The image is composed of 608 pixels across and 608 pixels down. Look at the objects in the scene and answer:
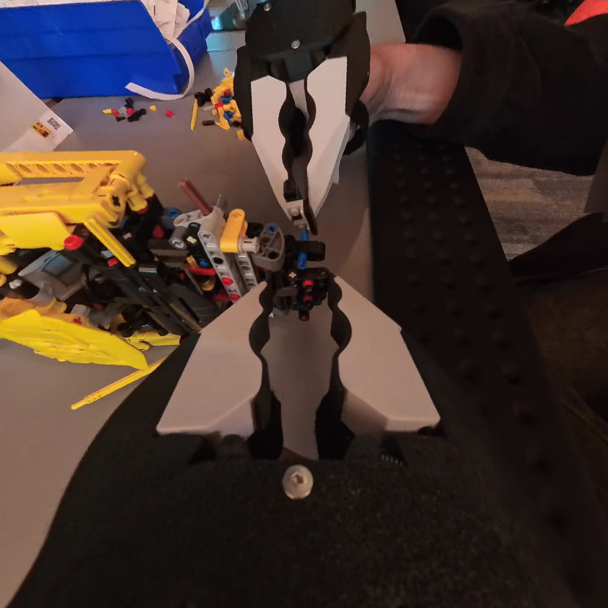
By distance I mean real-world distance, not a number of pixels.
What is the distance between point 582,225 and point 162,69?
63.5 cm

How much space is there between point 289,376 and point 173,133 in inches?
14.69

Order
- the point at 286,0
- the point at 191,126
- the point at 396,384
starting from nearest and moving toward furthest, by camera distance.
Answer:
the point at 396,384 < the point at 286,0 < the point at 191,126

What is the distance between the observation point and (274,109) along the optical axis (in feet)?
0.541

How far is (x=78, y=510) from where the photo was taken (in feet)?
0.160

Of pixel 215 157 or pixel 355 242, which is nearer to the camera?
pixel 355 242

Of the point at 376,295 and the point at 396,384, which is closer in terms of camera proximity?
the point at 396,384

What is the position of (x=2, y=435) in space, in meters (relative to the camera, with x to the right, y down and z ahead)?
(-0.198, 0.087, 0.168)

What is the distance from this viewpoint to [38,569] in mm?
42

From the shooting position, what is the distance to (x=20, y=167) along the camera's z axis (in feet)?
0.363

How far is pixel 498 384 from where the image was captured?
0.148 meters

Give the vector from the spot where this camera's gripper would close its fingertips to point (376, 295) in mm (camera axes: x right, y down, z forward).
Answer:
(56, 8, 46)

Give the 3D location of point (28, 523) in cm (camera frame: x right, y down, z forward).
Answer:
(-15.5, 12.4, 14.4)

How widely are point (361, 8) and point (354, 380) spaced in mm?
877

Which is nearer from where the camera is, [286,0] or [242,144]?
[286,0]

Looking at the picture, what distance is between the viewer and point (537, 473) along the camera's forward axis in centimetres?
12.6

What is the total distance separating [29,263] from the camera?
0.119 m

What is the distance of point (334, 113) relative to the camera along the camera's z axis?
0.154 meters

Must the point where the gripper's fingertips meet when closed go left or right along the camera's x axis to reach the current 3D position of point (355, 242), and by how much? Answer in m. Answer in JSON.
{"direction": "right", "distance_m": 0.047}

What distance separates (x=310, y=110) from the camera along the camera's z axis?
0.169 metres

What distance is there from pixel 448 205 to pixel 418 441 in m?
0.225

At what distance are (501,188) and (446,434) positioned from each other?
164.2 cm

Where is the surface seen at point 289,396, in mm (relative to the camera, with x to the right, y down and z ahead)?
(-9, 62, 170)

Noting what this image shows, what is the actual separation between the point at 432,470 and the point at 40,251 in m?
0.178

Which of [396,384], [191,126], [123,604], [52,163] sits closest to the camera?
[123,604]

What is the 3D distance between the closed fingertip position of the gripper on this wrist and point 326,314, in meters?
0.055

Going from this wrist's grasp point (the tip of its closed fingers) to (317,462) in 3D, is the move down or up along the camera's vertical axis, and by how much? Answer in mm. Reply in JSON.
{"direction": "down", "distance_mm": 47}
